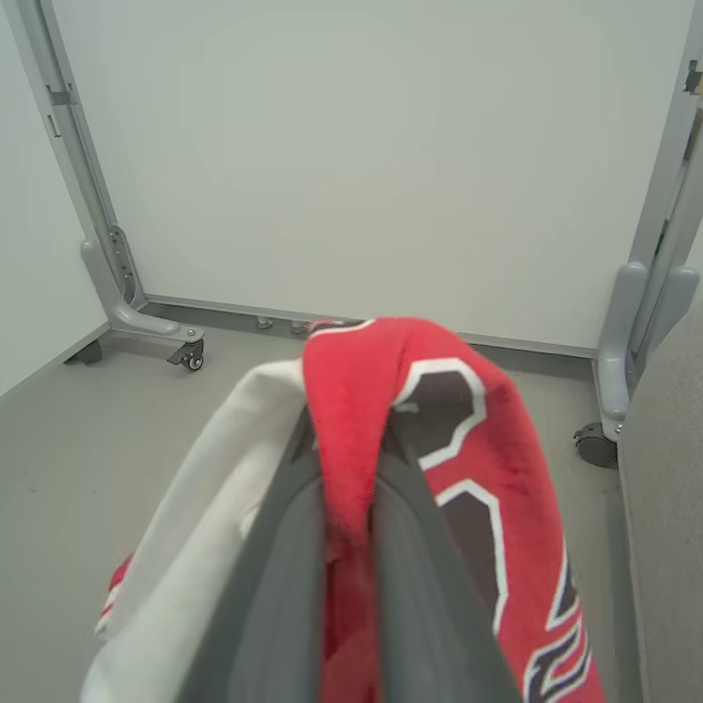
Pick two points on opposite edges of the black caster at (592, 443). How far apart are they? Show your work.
Actual span ≈ 6.6 cm
Edge pixels: (581, 429), (612, 467)
Span in the image = √((612 − 581)² + (467 − 429)²) = 49 px
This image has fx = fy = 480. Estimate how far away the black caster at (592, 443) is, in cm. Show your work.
Distance from the camera = focal length × actual span / span in the image = 480 × 6.6 / 49 = 64.7 cm
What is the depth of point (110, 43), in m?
0.794
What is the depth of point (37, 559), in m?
0.636
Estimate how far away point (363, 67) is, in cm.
68.8
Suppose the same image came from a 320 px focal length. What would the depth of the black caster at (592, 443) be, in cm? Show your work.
Distance from the camera = focal length × actual span / span in the image = 320 × 6.6 / 49 = 43.1 cm
